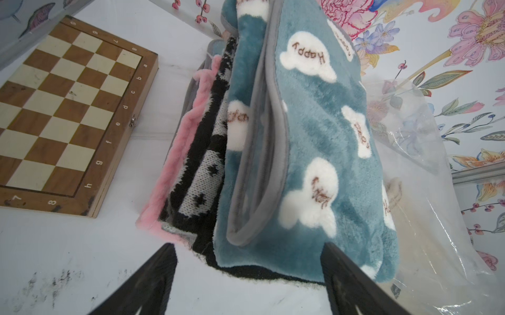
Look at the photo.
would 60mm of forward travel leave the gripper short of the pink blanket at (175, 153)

yes

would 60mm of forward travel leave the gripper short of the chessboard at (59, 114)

yes

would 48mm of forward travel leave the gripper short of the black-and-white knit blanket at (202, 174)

yes

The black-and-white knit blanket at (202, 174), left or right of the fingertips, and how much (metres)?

Probably 0.045m to the left.

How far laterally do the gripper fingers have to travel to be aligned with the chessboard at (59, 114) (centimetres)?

My estimate is 22.1cm to the left.

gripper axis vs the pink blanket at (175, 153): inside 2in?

no

